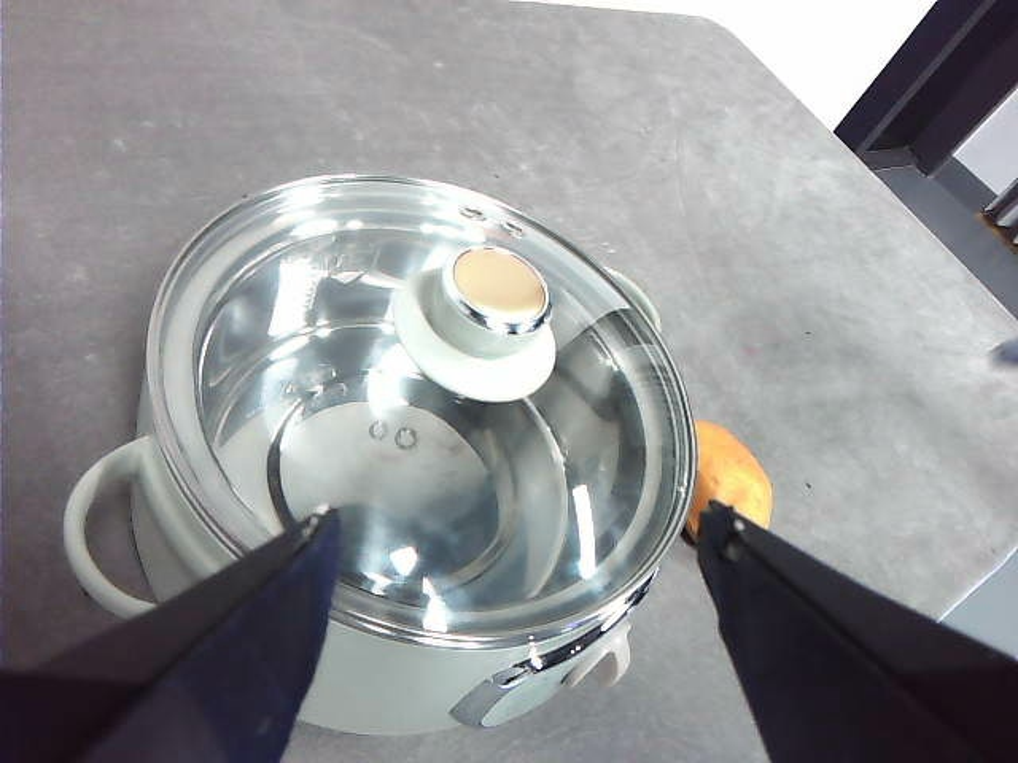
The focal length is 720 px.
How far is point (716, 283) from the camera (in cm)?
68.7
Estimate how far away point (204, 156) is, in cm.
53.1
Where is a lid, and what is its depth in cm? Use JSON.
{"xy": [422, 406], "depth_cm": 43.2}
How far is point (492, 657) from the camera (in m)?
0.26
